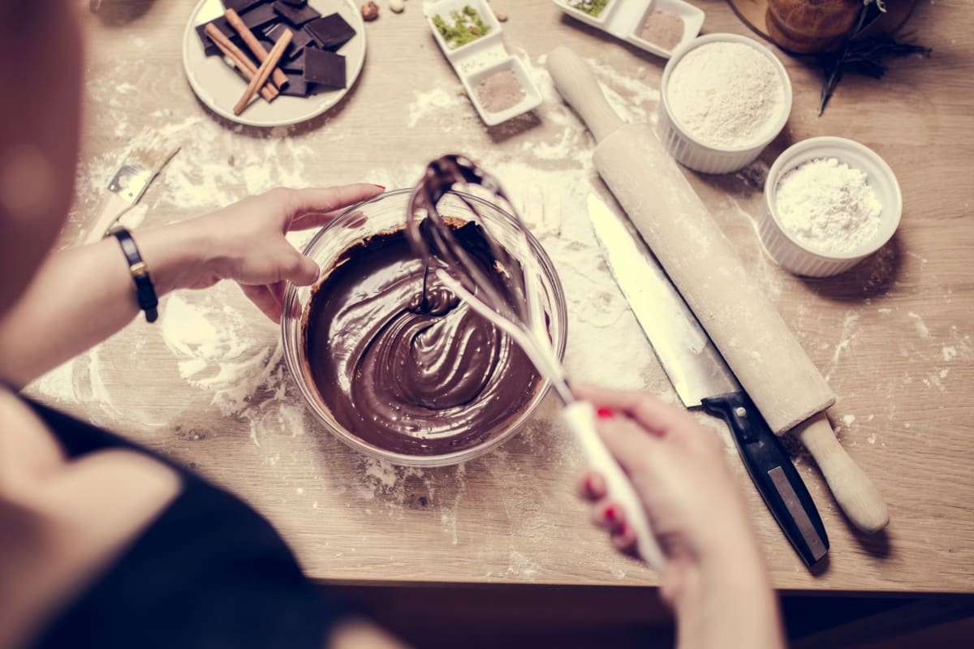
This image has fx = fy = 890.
Find the real distance, not the image one, between the wooden rolling pin at (719, 288) and the white bowl of white powder at (828, 206).

3.8 inches

Find the real distance, not the image one, between the white ramekin at (800, 251) and the glass mixing bowl at (394, 221).

11.3 inches

What's the white ramekin at (800, 251)'s width?

3.7 inches

